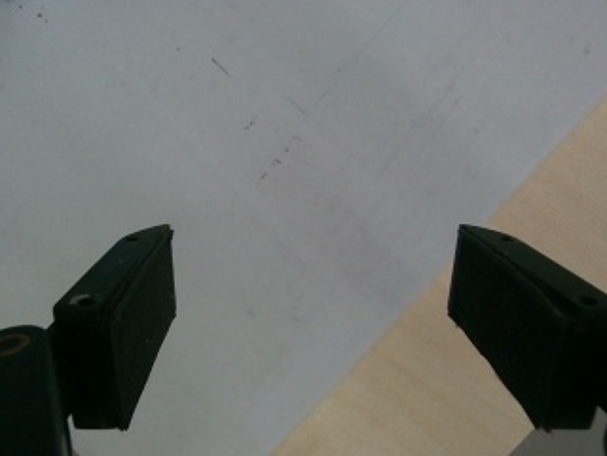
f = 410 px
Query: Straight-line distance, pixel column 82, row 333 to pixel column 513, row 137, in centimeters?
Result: 25.5 cm
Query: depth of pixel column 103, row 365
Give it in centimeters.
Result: 6.7 cm
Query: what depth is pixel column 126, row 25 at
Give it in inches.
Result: 9.6 in
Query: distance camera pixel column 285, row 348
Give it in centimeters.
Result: 24.9 cm
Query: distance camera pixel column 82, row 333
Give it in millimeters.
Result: 65 mm
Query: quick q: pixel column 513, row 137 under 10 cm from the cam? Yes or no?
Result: no
